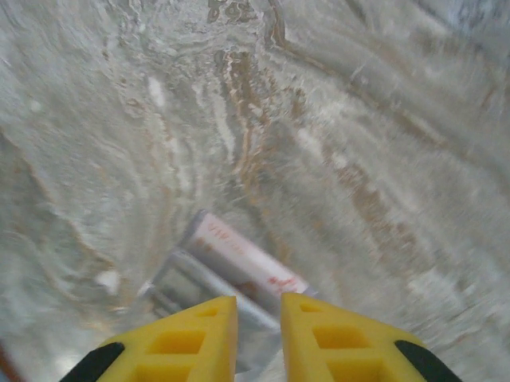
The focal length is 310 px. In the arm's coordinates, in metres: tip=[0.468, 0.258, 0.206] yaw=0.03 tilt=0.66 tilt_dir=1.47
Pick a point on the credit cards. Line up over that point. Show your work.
Credit cards: at (239, 259)
Spot straight below the gripper: (240, 278)
Offset right in the picture ≈ -0.001 m
Offset up in the picture ≈ 0.015 m
Picture right, in the arm's axes = (cos(yaw), sin(yaw)) = (cos(0.03), sin(0.03)) = (1.000, 0.030)
Picture up, in the arm's axes = (-sin(yaw), cos(yaw)) = (-0.030, 1.000)
Move = offset right × picture right + offset up × picture up = -0.001 × (1.000, 0.030) + 0.015 × (-0.030, 1.000) = (-0.001, 0.015) m
Goal = tip + move = (0.468, 0.258) + (-0.001, 0.015) = (0.467, 0.273) m
Length of the move = √((-0.001)² + 0.015²) = 0.015 m
Lined up before the move (within 0.02 m)? 0.015 < 0.02, so yes
